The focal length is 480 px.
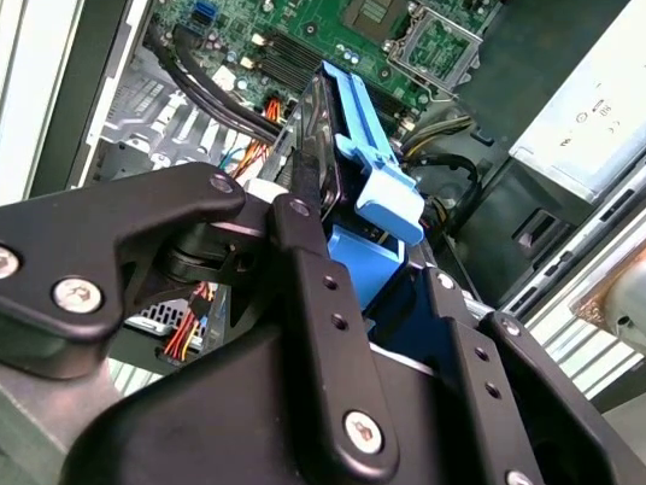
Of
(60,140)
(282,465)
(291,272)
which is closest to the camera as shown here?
(282,465)

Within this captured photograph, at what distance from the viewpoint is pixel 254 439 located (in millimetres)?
63

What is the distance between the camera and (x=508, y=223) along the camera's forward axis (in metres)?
0.435

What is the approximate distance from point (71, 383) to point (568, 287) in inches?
14.38

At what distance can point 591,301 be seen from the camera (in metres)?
0.589

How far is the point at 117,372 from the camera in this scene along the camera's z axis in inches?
24.53

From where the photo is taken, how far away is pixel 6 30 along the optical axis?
395 millimetres

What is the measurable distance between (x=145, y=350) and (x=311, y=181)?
11.01 inches

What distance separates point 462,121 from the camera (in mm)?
432

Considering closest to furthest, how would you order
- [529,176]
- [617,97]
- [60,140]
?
[60,140] < [617,97] < [529,176]

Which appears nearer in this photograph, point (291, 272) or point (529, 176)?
point (291, 272)

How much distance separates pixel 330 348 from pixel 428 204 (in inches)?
16.80

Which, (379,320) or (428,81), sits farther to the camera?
(428,81)

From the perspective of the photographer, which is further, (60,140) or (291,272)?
(60,140)

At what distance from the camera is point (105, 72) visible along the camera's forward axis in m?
0.259

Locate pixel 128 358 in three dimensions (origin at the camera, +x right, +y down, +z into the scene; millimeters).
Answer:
(-154, 92, 369)

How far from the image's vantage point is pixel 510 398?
0.088 m

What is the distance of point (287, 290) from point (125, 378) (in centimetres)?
62.4

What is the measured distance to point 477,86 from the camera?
0.383 m

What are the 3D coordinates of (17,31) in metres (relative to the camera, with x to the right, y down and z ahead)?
(-0.265, -0.183, 0.397)

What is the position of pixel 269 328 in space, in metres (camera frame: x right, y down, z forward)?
(-0.009, 0.015, 0.083)

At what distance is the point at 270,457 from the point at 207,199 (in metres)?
0.054

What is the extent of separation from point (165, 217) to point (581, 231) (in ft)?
1.072
